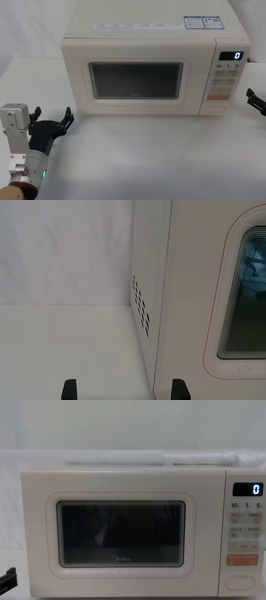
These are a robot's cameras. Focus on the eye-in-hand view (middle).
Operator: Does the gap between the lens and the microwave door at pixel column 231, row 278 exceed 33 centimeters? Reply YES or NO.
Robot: NO.
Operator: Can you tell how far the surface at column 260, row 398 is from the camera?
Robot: About 27.3 centimeters.
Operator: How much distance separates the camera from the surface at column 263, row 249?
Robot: About 20.6 centimeters.
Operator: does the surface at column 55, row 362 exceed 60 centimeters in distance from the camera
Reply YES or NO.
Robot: NO.
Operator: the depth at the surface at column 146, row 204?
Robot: About 31.7 centimeters.
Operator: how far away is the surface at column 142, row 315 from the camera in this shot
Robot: About 34.9 centimeters.
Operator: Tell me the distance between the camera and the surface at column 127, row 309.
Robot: About 50.3 centimeters.
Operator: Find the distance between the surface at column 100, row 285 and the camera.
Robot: About 49.8 centimeters.
